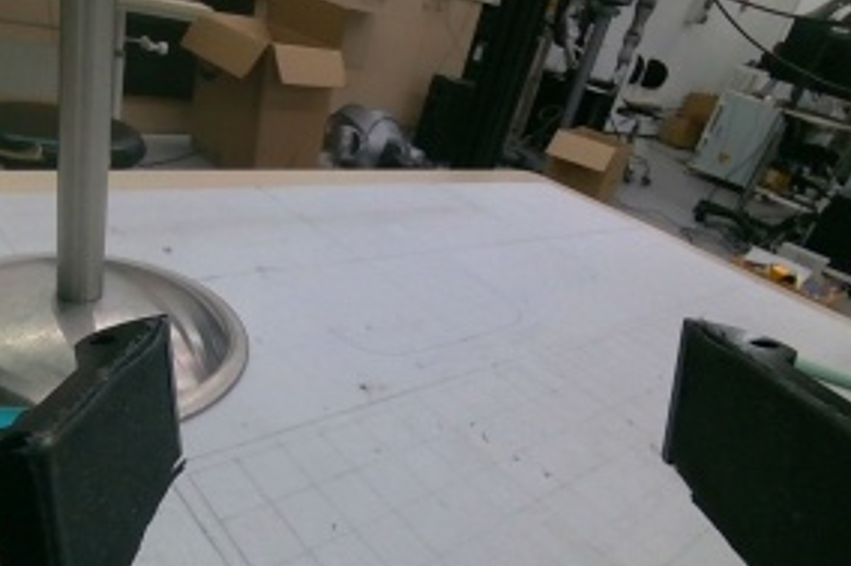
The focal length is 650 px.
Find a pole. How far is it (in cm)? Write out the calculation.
Location: (82, 178)
Edges: (62, 132), (109, 133)
Span in pixels = √((109 - 62)² + (133 - 132)²) = 47 px
Real span ≈ 1.7 cm
Depth = focal length · real span / span in pixels = 650 · 1.7 / 47 = 23.5 cm
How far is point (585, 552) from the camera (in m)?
0.244
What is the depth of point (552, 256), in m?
0.536
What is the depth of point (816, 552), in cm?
7.0
